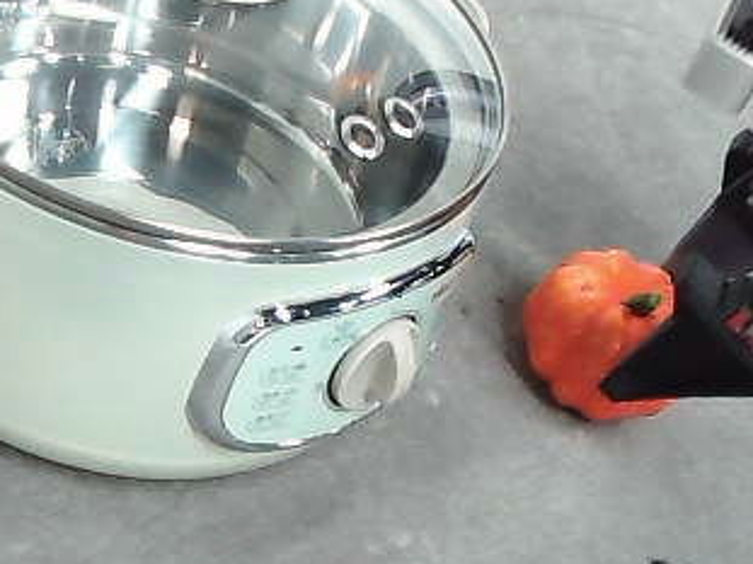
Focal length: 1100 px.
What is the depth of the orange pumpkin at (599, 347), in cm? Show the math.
Actual span: about 7.7 cm
Endpoints: (599, 250), (599, 419)
Span in pixels = 419 - 250 = 169 px
Distance = focal length * actual span / span in pixels = 1100 * 7.7 / 169 = 50.1 cm
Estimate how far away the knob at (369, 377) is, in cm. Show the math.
Actual span: about 3.8 cm
Endpoints: (340, 407), (417, 330)
Span in pixels = sqrt((417 - 340)^2 + (407 - 330)^2) = 109 px
Distance = focal length * actual span / span in pixels = 1100 * 3.8 / 109 = 38.3 cm
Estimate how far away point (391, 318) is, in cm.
36.8
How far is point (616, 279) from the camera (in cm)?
48.9
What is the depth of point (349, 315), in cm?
35.4
